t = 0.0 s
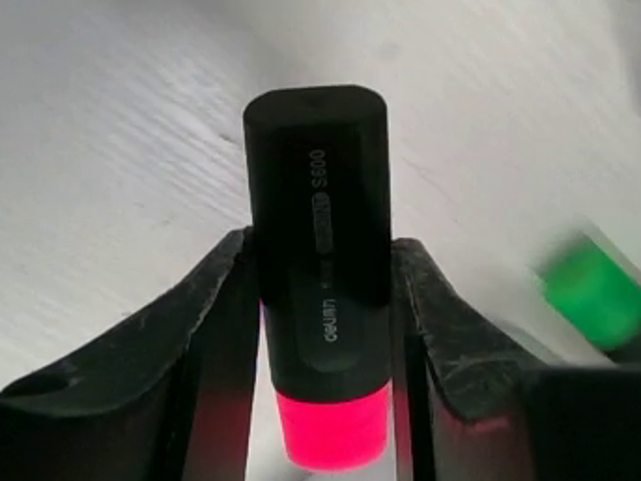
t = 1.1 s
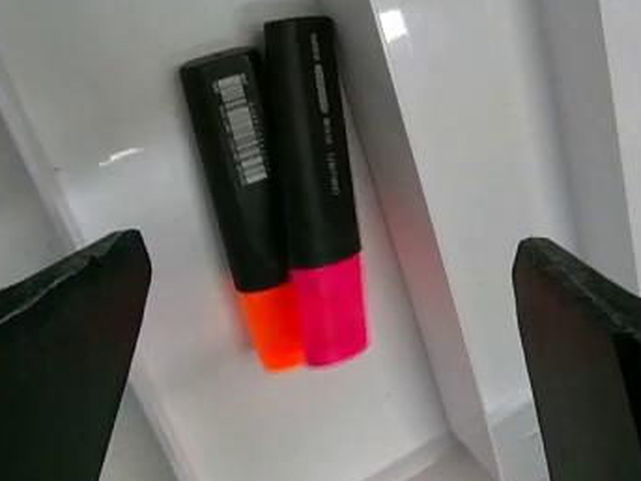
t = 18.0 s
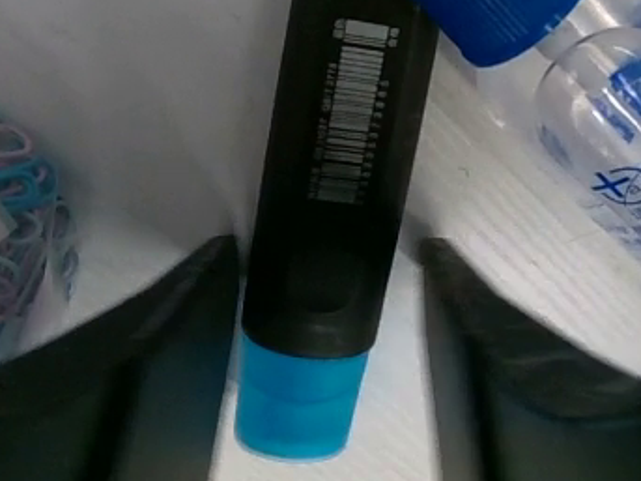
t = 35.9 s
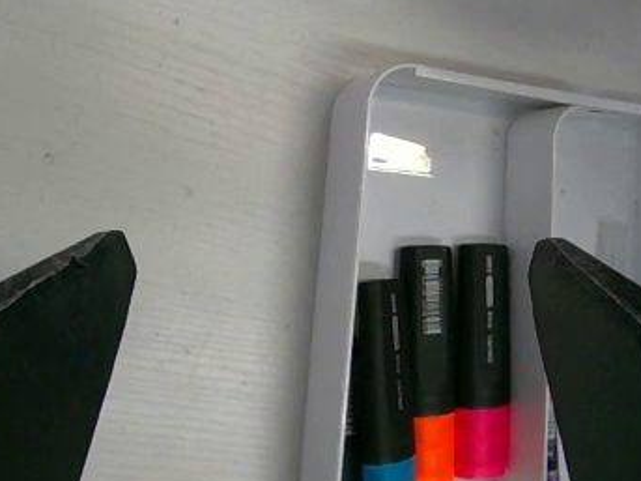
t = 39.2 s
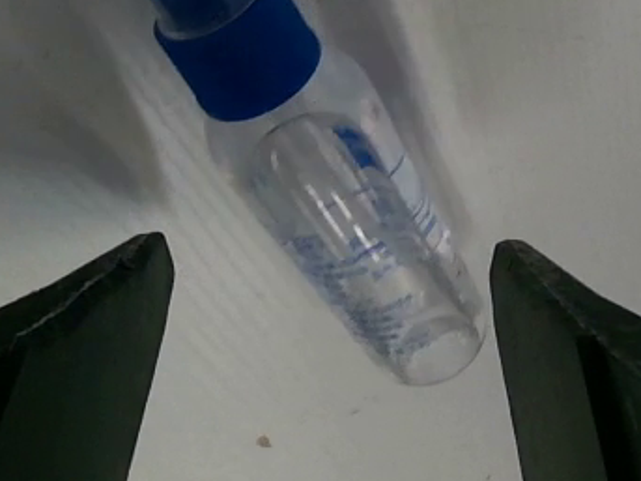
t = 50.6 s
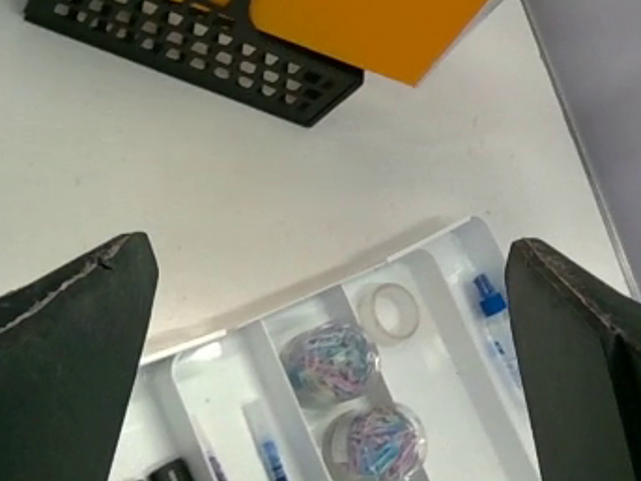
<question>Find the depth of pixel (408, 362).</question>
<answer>Estimated at 25.2 inches.</answer>
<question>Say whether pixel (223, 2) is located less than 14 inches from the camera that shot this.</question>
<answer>No</answer>
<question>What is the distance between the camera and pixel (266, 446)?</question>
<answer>It's 21.5 inches away.</answer>
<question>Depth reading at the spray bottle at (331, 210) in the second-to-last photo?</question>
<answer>Roughly 5.3 inches from the viewpoint.</answer>
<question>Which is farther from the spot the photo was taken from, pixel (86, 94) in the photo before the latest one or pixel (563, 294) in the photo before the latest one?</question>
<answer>Pixel (86, 94) in the photo before the latest one is more distant.</answer>
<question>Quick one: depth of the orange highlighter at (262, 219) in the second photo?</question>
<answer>8.9 inches from the camera.</answer>
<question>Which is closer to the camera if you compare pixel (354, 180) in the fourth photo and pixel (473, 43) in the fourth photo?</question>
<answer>Looks like pixel (354, 180) in the fourth photo.</answer>
